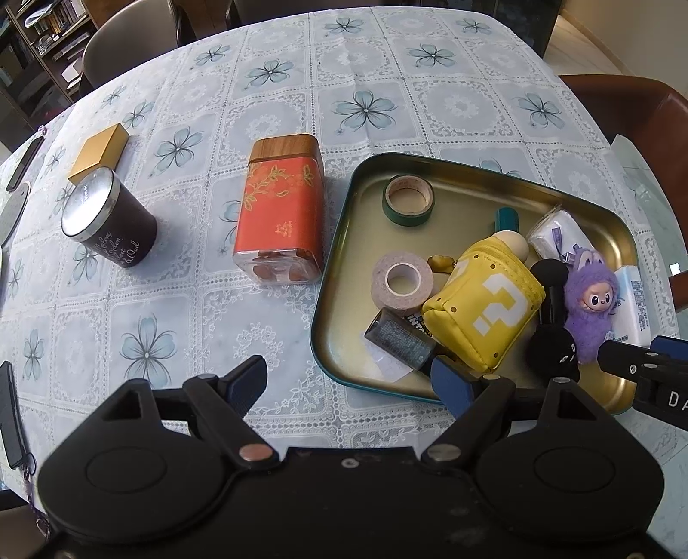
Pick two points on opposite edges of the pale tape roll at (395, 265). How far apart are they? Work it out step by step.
Physical size ≈ 4.8 cm
Edges: (393, 310), (410, 252)
Apparent size = sqrt((410 - 393)^2 + (310 - 252)^2) = 60 px
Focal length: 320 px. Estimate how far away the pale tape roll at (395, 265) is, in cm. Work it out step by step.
Depth = focal length * physical size / apparent size = 320 * 4.8 / 60 = 25.6 cm
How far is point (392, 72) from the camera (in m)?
0.373
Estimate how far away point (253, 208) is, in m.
0.234
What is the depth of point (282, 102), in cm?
36.3
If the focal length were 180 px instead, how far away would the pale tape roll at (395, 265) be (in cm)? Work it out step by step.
Depth = focal length * physical size / apparent size = 180 * 4.8 / 60 = 14.4 cm
